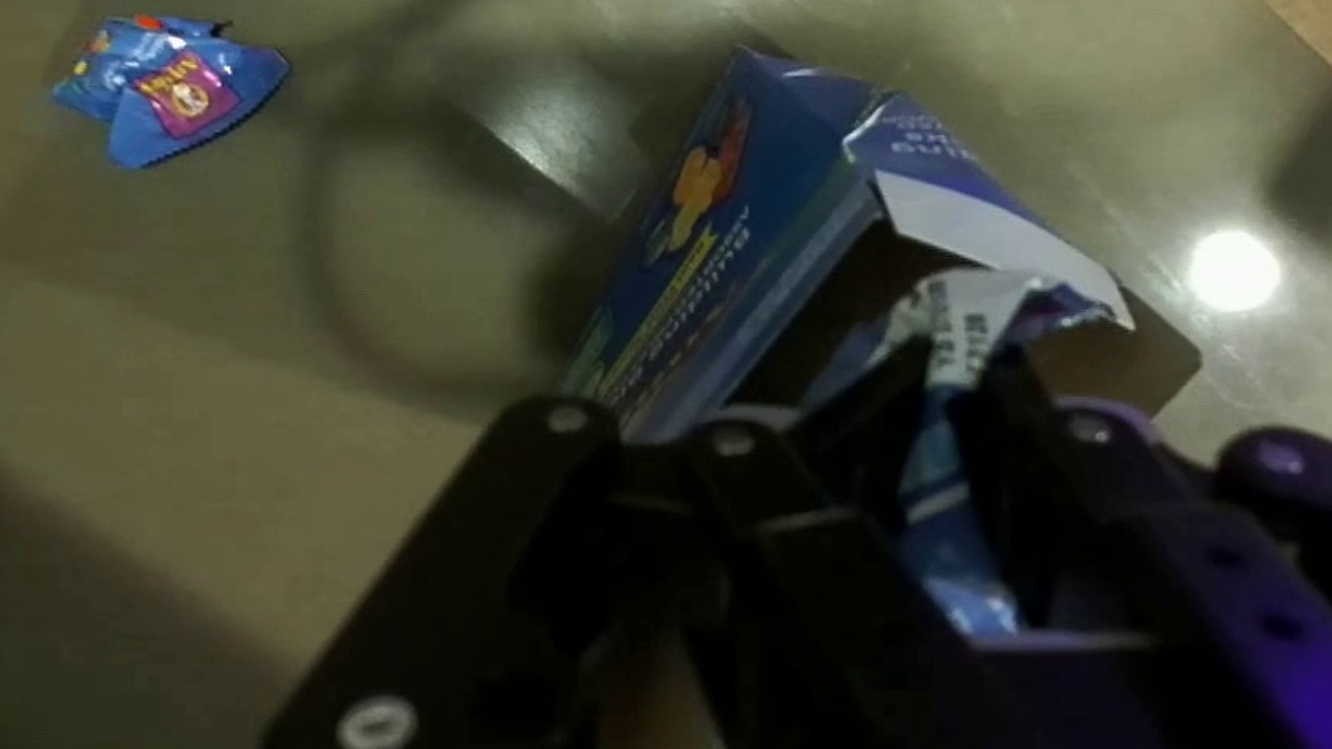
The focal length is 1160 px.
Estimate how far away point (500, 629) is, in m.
0.095
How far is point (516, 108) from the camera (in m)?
0.429
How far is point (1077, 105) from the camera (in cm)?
43.8
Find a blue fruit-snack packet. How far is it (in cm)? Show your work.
Pixel: (114, 59)
Endpoints: (67, 106), (171, 17)
Size in pixels = √((171 - 67)² + (106 - 17)²) = 137 px
Real size ≈ 4.7 cm
Depth = focal length × real size / size in pixels = 1160 × 4.7 / 137 = 39.8 cm
